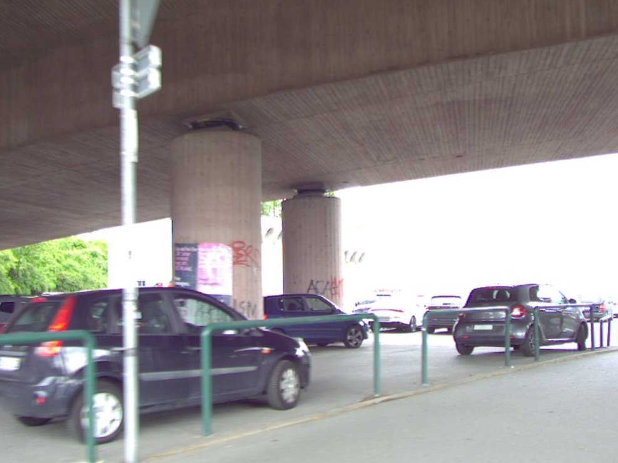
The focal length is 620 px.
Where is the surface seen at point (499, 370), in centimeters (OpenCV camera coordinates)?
(293, 212, 1023)

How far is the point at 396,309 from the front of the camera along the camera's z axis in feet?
86.3

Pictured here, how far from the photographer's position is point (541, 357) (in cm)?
1240

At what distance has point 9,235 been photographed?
1007 inches

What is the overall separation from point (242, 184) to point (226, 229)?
94 centimetres

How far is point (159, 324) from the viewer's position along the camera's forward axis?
626 centimetres

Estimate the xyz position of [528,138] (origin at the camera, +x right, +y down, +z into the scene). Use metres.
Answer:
(5.44, -2.22, 17.09)

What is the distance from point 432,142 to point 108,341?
1274cm

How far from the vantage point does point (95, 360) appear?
17.9ft

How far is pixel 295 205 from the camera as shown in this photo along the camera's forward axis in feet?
63.7

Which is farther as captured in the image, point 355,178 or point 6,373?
point 355,178

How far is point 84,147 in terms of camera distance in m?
14.6

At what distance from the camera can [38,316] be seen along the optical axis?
5877 millimetres

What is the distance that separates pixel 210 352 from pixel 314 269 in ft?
43.5

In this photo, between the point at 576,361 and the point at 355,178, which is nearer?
the point at 576,361

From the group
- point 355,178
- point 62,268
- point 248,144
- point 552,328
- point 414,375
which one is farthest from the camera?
point 62,268

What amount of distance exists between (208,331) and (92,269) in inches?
2690

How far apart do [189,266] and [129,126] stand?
7853 millimetres

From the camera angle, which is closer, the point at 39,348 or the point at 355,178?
the point at 39,348

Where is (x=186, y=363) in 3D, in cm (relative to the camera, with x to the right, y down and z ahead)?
(-125, 130, 617)

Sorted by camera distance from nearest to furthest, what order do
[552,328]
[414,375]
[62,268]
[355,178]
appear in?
[414,375] < [552,328] < [355,178] < [62,268]

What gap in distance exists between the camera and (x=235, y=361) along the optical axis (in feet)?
21.9

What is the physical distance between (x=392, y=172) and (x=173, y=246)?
28.8 ft
